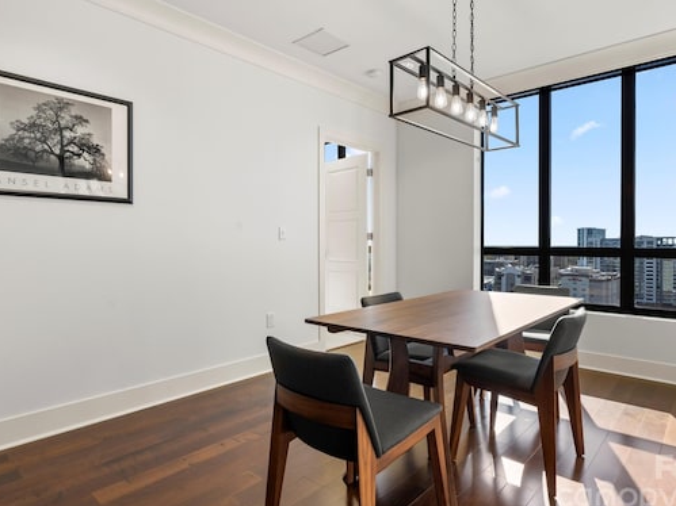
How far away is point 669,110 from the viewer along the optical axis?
327 cm

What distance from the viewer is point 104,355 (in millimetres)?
2734

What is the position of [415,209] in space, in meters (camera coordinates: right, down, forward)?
(0.90, -0.51, 4.78)

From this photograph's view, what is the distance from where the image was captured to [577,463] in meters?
2.03

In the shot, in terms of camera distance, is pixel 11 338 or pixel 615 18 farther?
pixel 615 18

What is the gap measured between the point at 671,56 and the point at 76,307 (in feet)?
15.4

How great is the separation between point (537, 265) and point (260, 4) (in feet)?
10.7

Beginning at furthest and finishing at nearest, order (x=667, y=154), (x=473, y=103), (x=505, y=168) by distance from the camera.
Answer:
(x=505, y=168) → (x=667, y=154) → (x=473, y=103)

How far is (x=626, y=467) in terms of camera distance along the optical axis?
198cm

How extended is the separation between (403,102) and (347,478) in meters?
4.00

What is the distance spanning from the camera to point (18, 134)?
7.82 ft

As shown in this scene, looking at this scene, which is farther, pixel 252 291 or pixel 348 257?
pixel 348 257

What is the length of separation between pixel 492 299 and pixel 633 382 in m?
1.60

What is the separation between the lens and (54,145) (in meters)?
2.51

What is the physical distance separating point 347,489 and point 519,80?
3.82 metres

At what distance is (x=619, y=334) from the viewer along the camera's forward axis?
11.1 feet

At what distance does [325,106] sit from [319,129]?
10.3 inches

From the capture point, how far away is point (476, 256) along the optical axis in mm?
4325

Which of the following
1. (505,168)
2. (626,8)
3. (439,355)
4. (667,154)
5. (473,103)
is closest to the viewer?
(439,355)

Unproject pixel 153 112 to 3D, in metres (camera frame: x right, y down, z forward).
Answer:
(-1.25, -0.96, 2.92)

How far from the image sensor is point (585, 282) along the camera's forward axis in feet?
12.2

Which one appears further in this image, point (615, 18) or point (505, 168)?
point (505, 168)

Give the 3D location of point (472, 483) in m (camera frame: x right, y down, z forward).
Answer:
(0.62, 1.06, 1.90)
